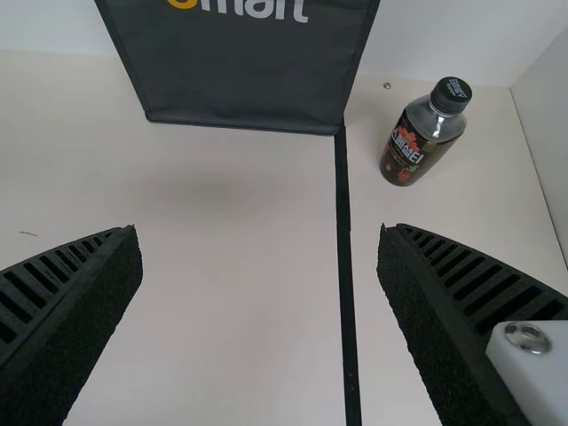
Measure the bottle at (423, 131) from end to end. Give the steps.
Real span ~ 16.2 cm
Edges: (382, 173), (469, 86)
Span in pixels = sqrt((469 - 382)**2 + (173 - 86)**2) = 123 px
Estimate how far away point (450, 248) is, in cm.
9.4
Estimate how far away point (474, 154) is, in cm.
54.0
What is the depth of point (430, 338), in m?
0.077
